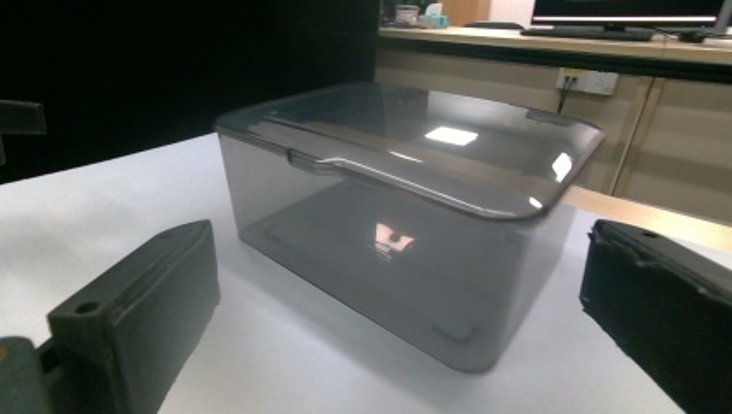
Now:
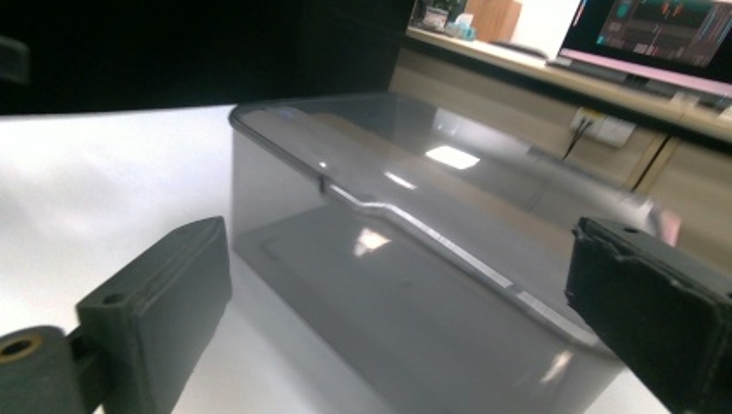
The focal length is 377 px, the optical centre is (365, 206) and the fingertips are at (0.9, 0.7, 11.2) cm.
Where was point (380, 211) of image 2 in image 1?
[336, 164]
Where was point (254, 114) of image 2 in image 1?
[233, 117]
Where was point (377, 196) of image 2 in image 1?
[336, 155]
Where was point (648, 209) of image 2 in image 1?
[595, 133]
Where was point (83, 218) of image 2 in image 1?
[112, 239]
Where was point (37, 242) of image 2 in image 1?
[78, 264]
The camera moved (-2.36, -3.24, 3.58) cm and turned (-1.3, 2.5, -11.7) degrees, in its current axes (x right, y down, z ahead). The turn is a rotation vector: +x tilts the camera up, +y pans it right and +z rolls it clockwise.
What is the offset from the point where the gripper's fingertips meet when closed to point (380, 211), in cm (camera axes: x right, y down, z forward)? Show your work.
Same point in image 1: (336, 164)
Lens distortion: small
Without the rotation = (336, 164) rotated by (1.3, -2.5, 11.7) degrees = (329, 148)
Disparity in y = 148 − 211 = -63 px
Pixels from centre = 148 − 206 = -58 px
Depth = (focal length × move down − pixels from centre × move ahead) / disparity = (377 × (-3.24) − (-58) × 3.58) / (-63) = (-1221.48 − (-207.64)) / (-63) = -1013.84 / (-63) = 16.1 cm
Right of the camera = (x − centre x) × depth / focal length = (380 − 365) × 16.1 / 377 = 0.6 cm
Down from the camera = (y − centre y) × depth / focal length = (211 − 206) × 16.1 / 377 = 0.2 cm
Offset = (right, down, depth) − fingertips = (0.6, 0.2, 16.1) − (0.9, 0.7, 11.2) = (-0.3, -0.5, 4.9) cm
Would the fingertips close on that exact spot? no
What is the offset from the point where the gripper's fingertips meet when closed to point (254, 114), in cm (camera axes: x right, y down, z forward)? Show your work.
Same point in image 1: (233, 117)
Lens distortion: small
Without the rotation = (233, 117) rotated by (1.3, -2.5, 11.7) degrees = (236, 79)
Disparity in y = 79 − 114 = -35 px
Pixels from centre = 79 − 206 = -127 px
Depth = (focal length × move down − pixels from centre × move ahead) / disparity = (377 × (-3.24) − (-127) × 3.58) / (-35) = (-1221.48 − (-454.66)) / (-35) = -766.82 / (-35) = 21.9 cm
Right of the camera = (x − centre x) × depth / focal length = (254 − 365) × 21.9 / 377 = -6.4 cm
Down from the camera = (y − centre y) × depth / focal length = (114 − 206) × 21.9 / 377 = -5.3 cm
Offset = (right, down, depth) − fingertips = (-6.4, -5.3, 21.9) − (0.9, 0.7, 11.2) = (-7.3, -6.0, 10.7) cm
Would the fingertips close on that exact spot? no
